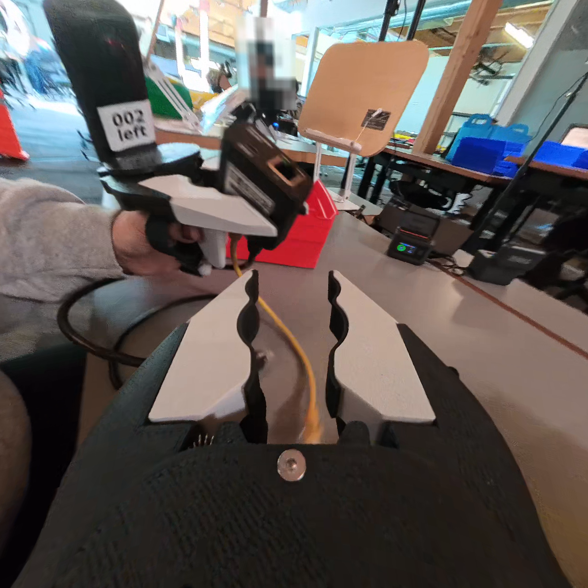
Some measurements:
<question>How far away from the viewer does the open port near x=281, y=168 sit? Reply in plain English.</question>
<answer>I'd say 125 millimeters.</answer>
<question>Give me the range from the camera to the lit screen near x=410, y=248. Reply in plain English.</question>
<answer>The camera is 493 millimeters from the lit screen near x=410, y=248.</answer>
<question>So how far is the switch near x=254, y=178 from the lit screen near x=410, y=248? Reply in plain English.</question>
<answer>About 447 millimeters apart.</answer>
<question>What is the distance between the camera and the red bin near x=295, y=242? Reply in plain English.</question>
<answer>Roughly 380 millimeters.</answer>
<question>What distance is the switch near x=254, y=178 from the camera at? Reply in plain English.</question>
<answer>The switch near x=254, y=178 sits about 126 millimeters away.</answer>
